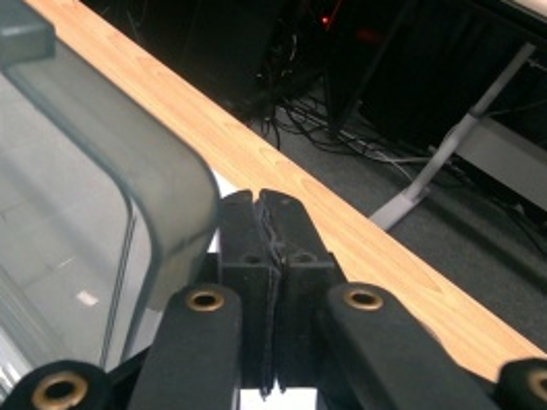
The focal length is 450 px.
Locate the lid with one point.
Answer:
(7, 148)

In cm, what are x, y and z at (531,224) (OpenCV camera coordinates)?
(96.3, 7.4, 182.7)

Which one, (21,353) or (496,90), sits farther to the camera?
(496,90)

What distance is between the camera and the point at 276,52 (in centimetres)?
158.0

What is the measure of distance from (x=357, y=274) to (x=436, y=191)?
1.565 m

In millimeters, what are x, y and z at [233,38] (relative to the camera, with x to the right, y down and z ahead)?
(-132, -537, 1435)

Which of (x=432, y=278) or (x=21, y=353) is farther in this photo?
(x=432, y=278)

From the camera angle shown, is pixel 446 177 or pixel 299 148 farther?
pixel 446 177

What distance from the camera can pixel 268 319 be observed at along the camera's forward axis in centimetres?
8.2

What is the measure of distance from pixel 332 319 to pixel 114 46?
1.474 ft

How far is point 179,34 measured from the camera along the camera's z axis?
144.6cm

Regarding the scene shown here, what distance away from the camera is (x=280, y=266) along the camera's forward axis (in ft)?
0.270

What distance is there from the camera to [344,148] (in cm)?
181.2

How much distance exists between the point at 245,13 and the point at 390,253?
120.9 centimetres

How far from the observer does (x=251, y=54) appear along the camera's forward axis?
145.0cm

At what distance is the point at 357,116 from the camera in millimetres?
1952

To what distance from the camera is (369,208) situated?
157.5 centimetres

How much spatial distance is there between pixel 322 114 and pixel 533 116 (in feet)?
2.425
